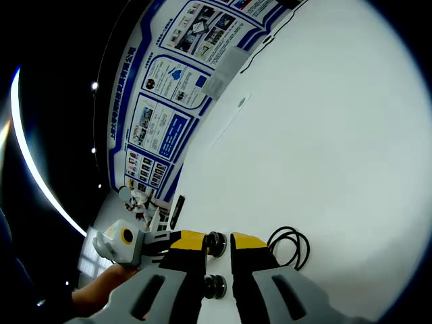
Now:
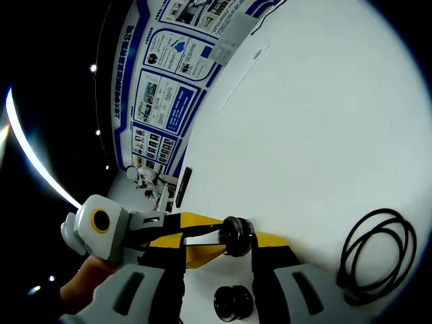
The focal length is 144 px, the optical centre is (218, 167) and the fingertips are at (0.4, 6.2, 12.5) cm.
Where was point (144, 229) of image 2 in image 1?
[156, 242]
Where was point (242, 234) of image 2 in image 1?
[219, 242]
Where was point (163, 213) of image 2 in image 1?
[167, 231]
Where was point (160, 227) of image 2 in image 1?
[168, 240]
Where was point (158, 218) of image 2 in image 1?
[165, 234]
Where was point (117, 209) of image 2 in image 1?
[136, 228]
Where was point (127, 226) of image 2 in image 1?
[143, 241]
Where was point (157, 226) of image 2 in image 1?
[165, 239]
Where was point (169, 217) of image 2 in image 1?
[173, 234]
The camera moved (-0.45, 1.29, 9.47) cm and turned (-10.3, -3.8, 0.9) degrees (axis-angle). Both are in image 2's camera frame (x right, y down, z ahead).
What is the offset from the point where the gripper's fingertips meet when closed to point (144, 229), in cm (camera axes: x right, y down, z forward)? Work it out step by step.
Match in image 1: (156, 242)
Lens distortion: too large to triangulate
Depth ≈ 14.4 cm
Right of the camera ≈ -8.9 cm
Down from the camera ≈ 7.4 cm
Offset = (right, down, depth) - fingertips = (-8.9, 7.4, 14.4) - (0.4, 6.2, 12.5) = (-9.3, 1.2, 1.9) cm
If I closed now, would that point be between the fingertips? no
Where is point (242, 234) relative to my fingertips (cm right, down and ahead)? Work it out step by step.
Match in image 1: (219, 242)
Lens distortion: too large to triangulate
Depth ≈ 12.0 cm
Right of the camera ≈ 2.2 cm
Down from the camera ≈ 6.1 cm
Offset = (right, down, depth) - fingertips = (2.2, 6.1, 12.0) - (0.4, 6.2, 12.5) = (1.8, -0.1, -0.5) cm
If I closed now, would that point be between the fingertips? yes
